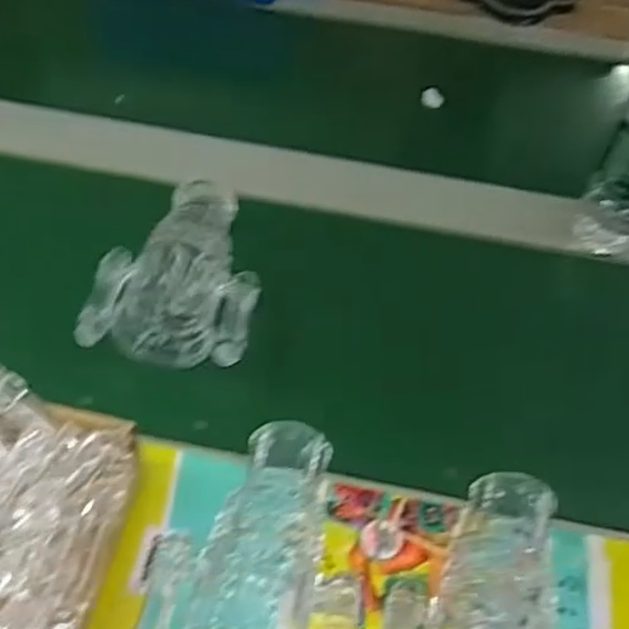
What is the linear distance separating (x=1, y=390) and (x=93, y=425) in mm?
62

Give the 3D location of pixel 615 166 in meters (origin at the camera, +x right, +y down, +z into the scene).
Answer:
(0.261, -0.123, 0.683)

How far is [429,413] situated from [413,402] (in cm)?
2.4

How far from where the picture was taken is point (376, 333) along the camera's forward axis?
0.93 meters

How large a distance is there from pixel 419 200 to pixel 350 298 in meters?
0.14

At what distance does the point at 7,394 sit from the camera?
1.516ft

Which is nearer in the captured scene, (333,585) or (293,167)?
(333,585)

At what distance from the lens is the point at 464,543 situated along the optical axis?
1.481 ft

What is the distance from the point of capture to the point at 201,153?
98.1 centimetres

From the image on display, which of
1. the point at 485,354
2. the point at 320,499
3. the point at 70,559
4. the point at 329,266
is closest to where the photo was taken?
the point at 70,559

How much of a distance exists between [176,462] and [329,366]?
0.45 m

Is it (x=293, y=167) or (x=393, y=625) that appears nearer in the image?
(x=393, y=625)

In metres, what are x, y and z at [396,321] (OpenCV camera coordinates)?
(0.100, 0.014, 0.915)

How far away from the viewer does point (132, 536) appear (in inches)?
19.15

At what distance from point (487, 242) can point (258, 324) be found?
1.000 ft

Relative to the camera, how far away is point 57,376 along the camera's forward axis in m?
0.93

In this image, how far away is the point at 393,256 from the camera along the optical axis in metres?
0.91

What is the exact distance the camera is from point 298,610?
43.7 cm

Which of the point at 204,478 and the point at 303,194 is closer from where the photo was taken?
the point at 204,478

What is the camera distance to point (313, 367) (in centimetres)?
96.2

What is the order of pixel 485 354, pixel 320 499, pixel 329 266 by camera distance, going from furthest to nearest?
1. pixel 329 266
2. pixel 485 354
3. pixel 320 499

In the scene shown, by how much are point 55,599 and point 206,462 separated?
0.491 ft

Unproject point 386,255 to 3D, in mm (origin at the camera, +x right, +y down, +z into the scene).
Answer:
(85, -66, 914)
